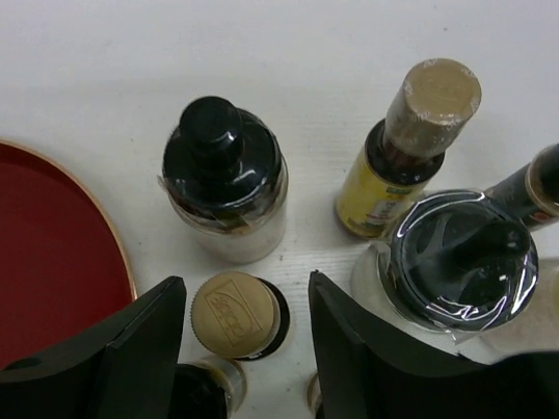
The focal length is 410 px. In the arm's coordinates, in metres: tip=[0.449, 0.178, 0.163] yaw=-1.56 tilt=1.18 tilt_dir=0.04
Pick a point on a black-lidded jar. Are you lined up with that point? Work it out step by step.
Black-lidded jar: at (547, 191)
Spot straight below the gripper: (245, 284)
Offset right in the image ~ 0.148 m
Offset up in the image ~ 0.052 m
Image right, in the arm's axes = (cos(yaw), sin(yaw)) = (cos(-1.56), sin(-1.56)) = (0.011, -1.000)
Image up, in the arm's axes = (-sin(yaw), cos(yaw)) = (1.000, 0.011)
Move = offset right * image right + offset up * image up = 0.148 * (0.011, -1.000) + 0.052 * (1.000, 0.011) = (0.054, -0.147) m
New position = tip + move = (0.449, 0.178) + (0.054, -0.147) = (0.503, 0.031) m
Length of the move = sqrt(0.054**2 + (-0.147)**2) = 0.157 m
Lined up (within 0.02 m)? 0.157 >= 0.02, so no
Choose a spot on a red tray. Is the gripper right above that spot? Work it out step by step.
Red tray: at (27, 266)
Spot straight below the gripper: (245, 284)
Offset right in the image ~ -0.175 m
Offset up in the image ~ 0.041 m
Image right, in the arm's axes = (cos(yaw), sin(yaw)) = (cos(-1.56), sin(-1.56)) = (0.011, -1.000)
Image up, in the arm's axes = (-sin(yaw), cos(yaw)) = (1.000, 0.011)
Move = offset right * image right + offset up * image up = -0.175 * (0.011, -1.000) + 0.041 * (1.000, 0.011) = (0.039, 0.175) m
New position = tip + move = (0.449, 0.178) + (0.039, 0.175) = (0.488, 0.353) m
Length of the move = sqrt(0.039**2 + 0.175**2) = 0.179 m
Lined up (within 0.02 m)? 0.179 >= 0.02, so no
